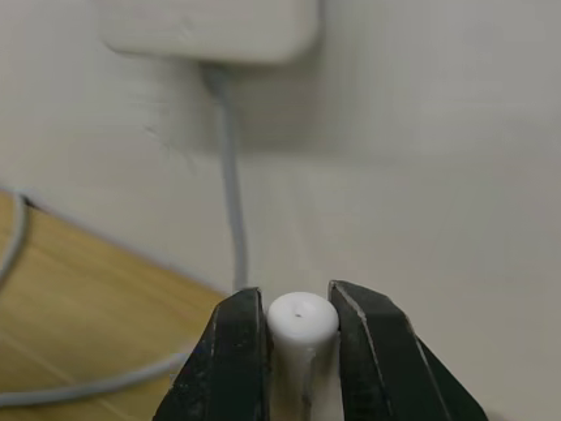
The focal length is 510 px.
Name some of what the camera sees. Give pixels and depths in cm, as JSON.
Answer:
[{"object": "small white cap", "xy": [304, 392], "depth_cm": 9.1}]

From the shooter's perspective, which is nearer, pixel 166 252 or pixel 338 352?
pixel 338 352

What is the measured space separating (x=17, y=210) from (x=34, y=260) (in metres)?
0.07

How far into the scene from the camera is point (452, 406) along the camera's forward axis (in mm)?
65

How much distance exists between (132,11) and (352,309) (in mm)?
146

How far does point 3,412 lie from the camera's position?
0.865ft

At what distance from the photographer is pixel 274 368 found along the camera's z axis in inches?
3.53

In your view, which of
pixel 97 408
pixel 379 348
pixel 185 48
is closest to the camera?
pixel 379 348

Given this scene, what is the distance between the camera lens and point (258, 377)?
0.219 feet

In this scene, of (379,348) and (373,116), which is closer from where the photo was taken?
(379,348)

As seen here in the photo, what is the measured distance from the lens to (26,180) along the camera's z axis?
440 mm

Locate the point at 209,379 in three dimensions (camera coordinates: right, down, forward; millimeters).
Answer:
(-10, 23, 68)

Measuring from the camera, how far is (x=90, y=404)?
27.0cm

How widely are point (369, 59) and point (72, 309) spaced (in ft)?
0.81

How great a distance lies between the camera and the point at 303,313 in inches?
3.51

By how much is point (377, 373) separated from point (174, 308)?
28.3cm

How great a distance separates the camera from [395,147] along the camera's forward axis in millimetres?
229

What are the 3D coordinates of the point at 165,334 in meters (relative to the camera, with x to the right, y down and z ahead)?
(-0.074, 0.080, 0.317)
